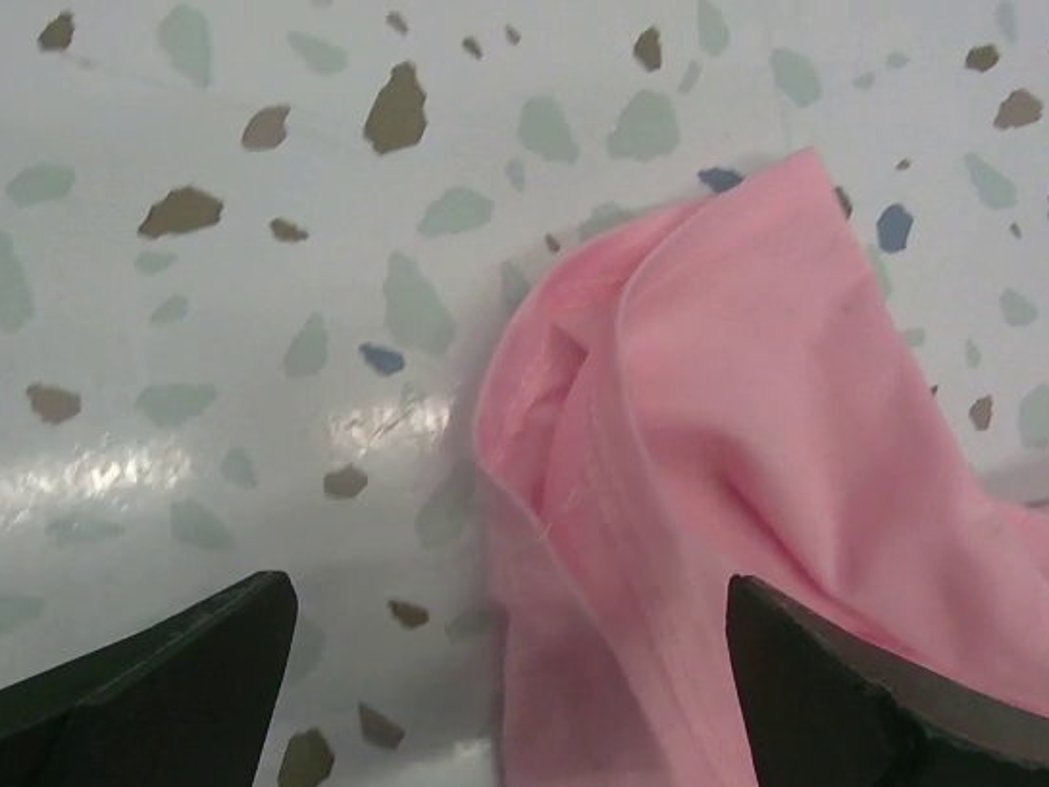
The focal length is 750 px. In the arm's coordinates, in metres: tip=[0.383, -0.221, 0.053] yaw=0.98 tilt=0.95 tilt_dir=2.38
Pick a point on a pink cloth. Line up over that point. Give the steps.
Pink cloth: pixel (711, 408)
Going straight down, the gripper lands at: (477, 579)
Offset right in the picture: about 0.055 m
Offset up in the picture: about 0.042 m
Picture right, in the arm's axes = (cos(yaw), sin(yaw)) = (cos(0.98), sin(0.98)) = (0.557, 0.830)
Picture up, in the arm's axes = (-sin(yaw), cos(yaw)) = (-0.830, 0.557)
Move = offset right * picture right + offset up * picture up = 0.055 * (0.557, 0.830) + 0.042 * (-0.830, 0.557) = (-0.004, 0.069) m
Goal = tip + move = (0.383, -0.221) + (-0.004, 0.069) = (0.379, -0.152) m
Length of the move = sqrt((-0.004)^2 + 0.069^2) = 0.069 m
Lined up before the move (within 0.02 m)? 0.069 >= 0.02, so no
